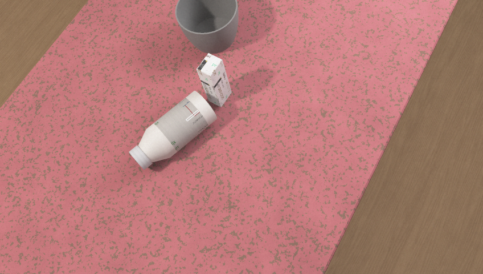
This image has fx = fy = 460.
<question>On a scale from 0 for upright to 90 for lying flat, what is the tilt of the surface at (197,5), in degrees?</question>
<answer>10 degrees</answer>
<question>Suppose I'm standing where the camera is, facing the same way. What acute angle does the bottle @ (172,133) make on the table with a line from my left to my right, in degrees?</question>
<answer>41 degrees</answer>
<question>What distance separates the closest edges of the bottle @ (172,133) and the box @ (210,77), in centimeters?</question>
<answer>1.2 cm</answer>
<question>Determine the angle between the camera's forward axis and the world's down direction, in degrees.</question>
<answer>25 degrees</answer>
